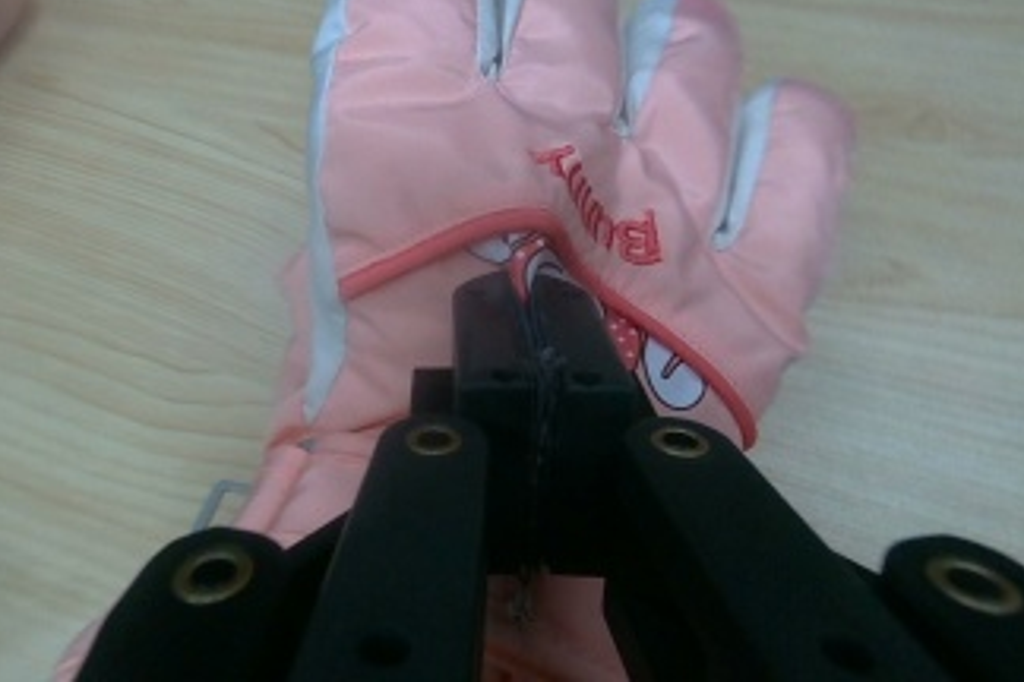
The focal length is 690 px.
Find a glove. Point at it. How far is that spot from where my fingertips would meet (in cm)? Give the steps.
Where the fingertips would meet: pixel (502, 342), depth ≈ 11.2 cm
Glove: pixel (535, 146), depth ≈ 12.4 cm
Forward = object depth - fingertip depth = 12.4 - 11.2 = 1.2 cm
Right of the fingertips ≈ 0.7 cm
Down from the fingertips ≈ -3.5 cm
Total distance = sqrt(forward^2 + right^2 + down^2) = sqrt(1.2^2 + 0.7^2 + (-3.5)^2) = 3.8 cm
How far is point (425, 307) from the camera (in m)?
0.113
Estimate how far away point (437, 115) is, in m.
0.121
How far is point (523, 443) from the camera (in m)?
0.080
